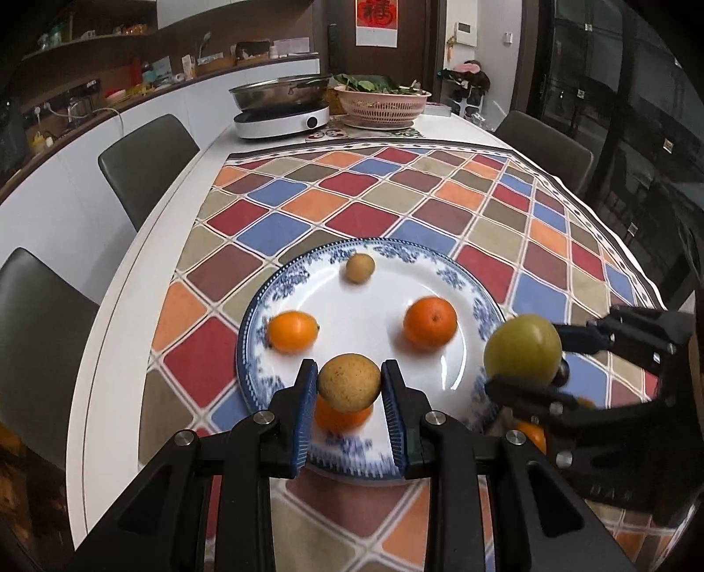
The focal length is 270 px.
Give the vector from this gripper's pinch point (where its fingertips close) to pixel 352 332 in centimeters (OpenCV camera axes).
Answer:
(0.3, -0.9, 8.3)

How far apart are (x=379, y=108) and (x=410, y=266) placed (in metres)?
0.467

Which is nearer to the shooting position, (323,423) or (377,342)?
(323,423)

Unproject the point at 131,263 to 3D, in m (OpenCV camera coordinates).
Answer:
(-0.303, -0.050, 0.284)

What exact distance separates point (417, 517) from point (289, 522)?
8.1 cm

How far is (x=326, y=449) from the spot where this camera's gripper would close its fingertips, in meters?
0.062

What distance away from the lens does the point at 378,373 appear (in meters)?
0.116

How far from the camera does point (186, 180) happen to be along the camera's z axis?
0.436 m

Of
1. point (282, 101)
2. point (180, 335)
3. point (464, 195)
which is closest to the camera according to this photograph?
point (180, 335)

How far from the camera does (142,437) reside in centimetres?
15.0

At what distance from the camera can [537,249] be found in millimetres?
288

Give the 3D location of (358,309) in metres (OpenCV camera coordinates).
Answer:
(0.008, 0.008, 0.228)

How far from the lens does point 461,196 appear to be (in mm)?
361

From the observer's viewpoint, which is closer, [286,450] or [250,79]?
[286,450]

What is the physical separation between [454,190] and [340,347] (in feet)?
1.029

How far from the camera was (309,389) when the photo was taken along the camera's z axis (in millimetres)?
98

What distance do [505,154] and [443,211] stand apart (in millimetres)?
430

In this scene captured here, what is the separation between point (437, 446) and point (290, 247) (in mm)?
257

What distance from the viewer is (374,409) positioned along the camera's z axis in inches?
6.87

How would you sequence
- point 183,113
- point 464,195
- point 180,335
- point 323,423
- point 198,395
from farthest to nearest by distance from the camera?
point 183,113 → point 464,195 → point 180,335 → point 198,395 → point 323,423

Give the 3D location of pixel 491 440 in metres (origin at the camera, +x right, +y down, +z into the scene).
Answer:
(0.043, 0.043, 0.066)

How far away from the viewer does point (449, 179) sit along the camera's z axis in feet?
1.296

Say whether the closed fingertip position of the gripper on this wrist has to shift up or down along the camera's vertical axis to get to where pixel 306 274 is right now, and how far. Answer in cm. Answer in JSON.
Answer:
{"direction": "up", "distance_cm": 5.8}

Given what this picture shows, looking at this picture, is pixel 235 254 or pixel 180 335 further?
pixel 235 254

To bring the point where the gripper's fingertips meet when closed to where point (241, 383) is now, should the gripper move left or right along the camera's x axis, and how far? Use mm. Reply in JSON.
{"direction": "left", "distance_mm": 75}

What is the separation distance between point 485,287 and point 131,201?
2.387ft

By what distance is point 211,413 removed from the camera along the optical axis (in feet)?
0.561
